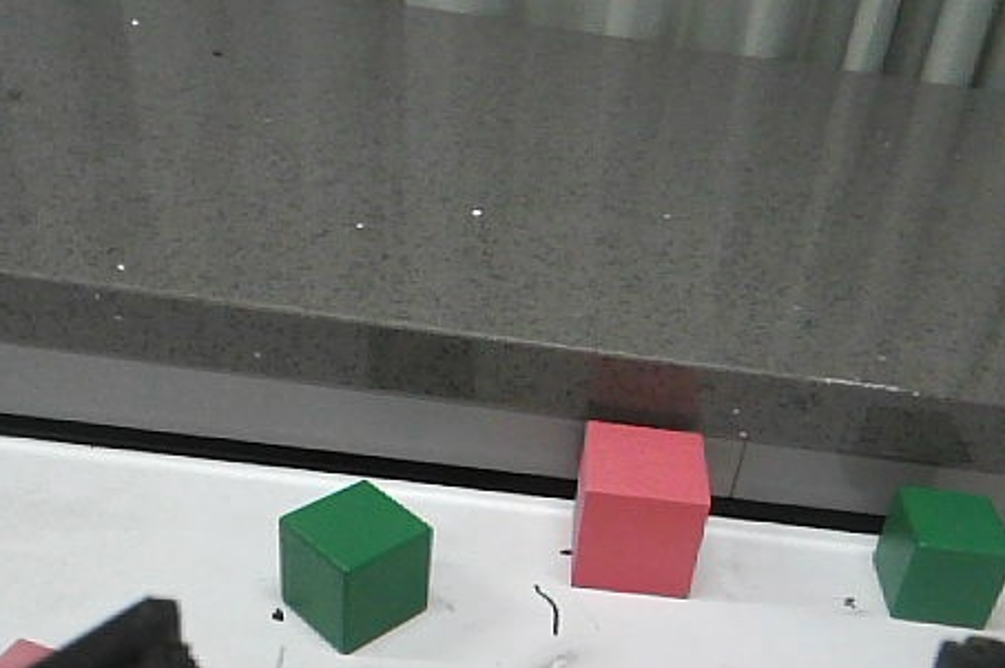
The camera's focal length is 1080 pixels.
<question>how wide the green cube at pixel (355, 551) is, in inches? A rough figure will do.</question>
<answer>Around 3 in, I'd say.</answer>
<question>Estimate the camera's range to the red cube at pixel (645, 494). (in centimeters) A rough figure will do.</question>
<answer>Somewhere near 50 cm.</answer>
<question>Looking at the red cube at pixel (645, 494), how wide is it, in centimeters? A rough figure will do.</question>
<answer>Close to 6 cm.</answer>
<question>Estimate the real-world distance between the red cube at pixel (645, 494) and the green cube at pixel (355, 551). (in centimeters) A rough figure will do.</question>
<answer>They're about 13 cm apart.</answer>
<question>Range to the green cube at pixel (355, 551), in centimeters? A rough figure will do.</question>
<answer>Depth: 46 cm.</answer>
